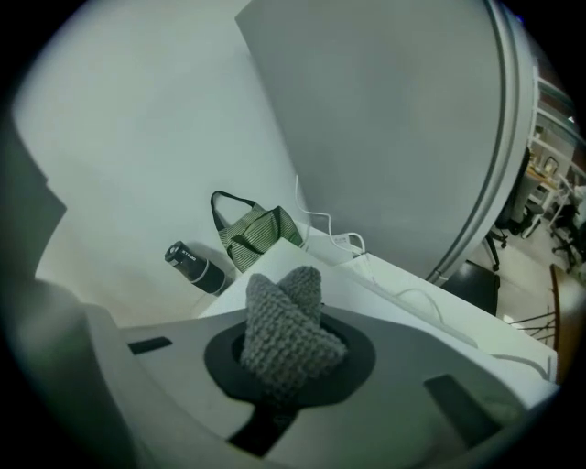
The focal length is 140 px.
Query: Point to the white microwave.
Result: I'd need a view that shows the white microwave, and this one doesn't.
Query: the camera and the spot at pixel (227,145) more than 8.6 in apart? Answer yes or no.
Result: Yes
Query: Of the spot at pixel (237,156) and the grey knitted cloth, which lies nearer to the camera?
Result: The grey knitted cloth
